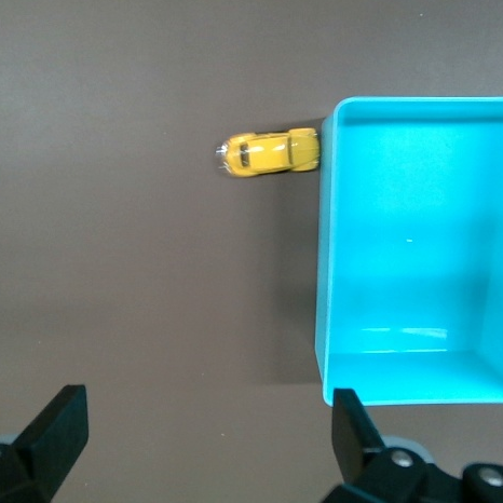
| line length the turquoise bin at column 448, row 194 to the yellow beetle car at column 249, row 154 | 24.8 cm |
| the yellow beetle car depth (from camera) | 46.2 cm |
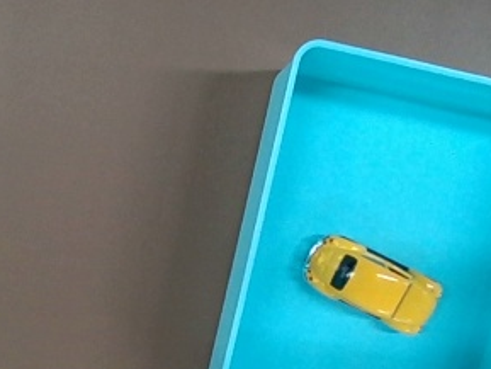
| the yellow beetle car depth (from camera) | 48.1 cm |
